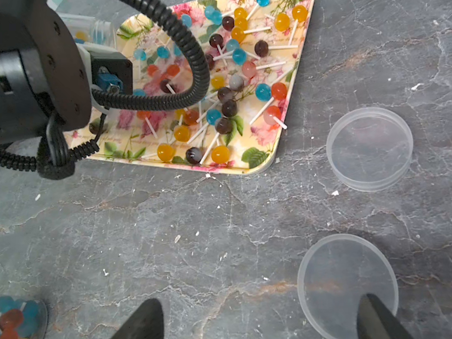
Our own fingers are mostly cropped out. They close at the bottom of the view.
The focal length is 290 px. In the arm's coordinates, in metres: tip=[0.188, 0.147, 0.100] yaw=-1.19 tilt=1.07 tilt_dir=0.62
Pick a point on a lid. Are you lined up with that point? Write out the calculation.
Lid: at (337, 286)
Where the gripper would land if lowered vertically: (320, 334)
Error right in the picture ≈ 0.012 m
Error up in the picture ≈ 0.023 m
Picture right, in the arm's axes = (cos(yaw), sin(yaw)) = (cos(-1.19), sin(-1.19)) = (0.372, -0.928)
Picture up, in the arm's axes = (-sin(yaw), cos(yaw)) = (0.928, 0.372)
Move = error right · picture right + error up · picture up = 0.012 · (0.372, -0.928) + 0.023 · (0.928, 0.372) = (0.026, -0.003) m
Target = tip + move = (0.188, 0.147) + (0.026, -0.003) = (0.214, 0.144) m
Length of the move = √(0.026² + (-0.003)²) = 0.026 m
Lined up (within 0.02 m)? 0.026 ≥ 0.02, so no
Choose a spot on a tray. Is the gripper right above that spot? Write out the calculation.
Tray: at (129, 150)
Where the gripper would land if lowered vertically: (320, 334)
Error right in the picture ≈ -0.187 m
Error up in the picture ≈ 0.161 m
Picture right, in the arm's axes = (cos(yaw), sin(yaw)) = (cos(-1.19), sin(-1.19)) = (0.372, -0.928)
Picture up, in the arm's axes = (-sin(yaw), cos(yaw)) = (0.928, 0.372)
Move = error right · picture right + error up · picture up = -0.187 · (0.372, -0.928) + 0.161 · (0.928, 0.372) = (0.080, 0.233) m
Target = tip + move = (0.188, 0.147) + (0.080, 0.233) = (0.268, 0.380) m
Length of the move = √(0.080² + 0.233²) = 0.246 m
Lined up (within 0.02 m)? 0.246 ≥ 0.02, so no
